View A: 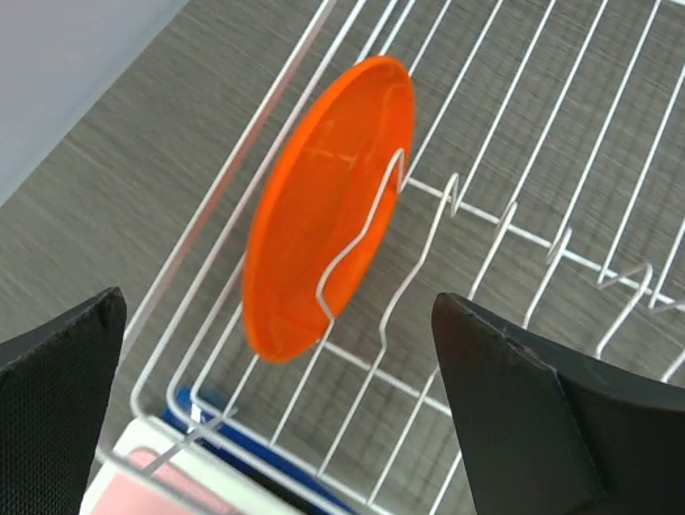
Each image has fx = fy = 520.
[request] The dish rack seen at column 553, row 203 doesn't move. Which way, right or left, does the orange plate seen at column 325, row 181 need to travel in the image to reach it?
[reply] right
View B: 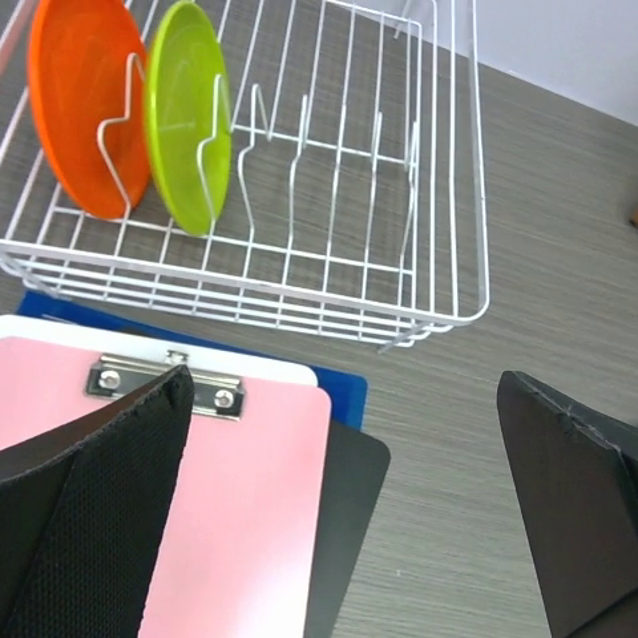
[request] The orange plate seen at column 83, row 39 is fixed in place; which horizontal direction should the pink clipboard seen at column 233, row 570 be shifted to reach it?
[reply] left
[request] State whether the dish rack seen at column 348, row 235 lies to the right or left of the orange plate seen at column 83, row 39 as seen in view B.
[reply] right
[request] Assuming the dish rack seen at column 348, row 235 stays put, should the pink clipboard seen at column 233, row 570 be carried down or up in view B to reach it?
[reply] up
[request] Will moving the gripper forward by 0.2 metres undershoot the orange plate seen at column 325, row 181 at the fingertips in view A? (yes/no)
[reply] No.
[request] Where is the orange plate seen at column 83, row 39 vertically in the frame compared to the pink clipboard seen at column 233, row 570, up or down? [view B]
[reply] up
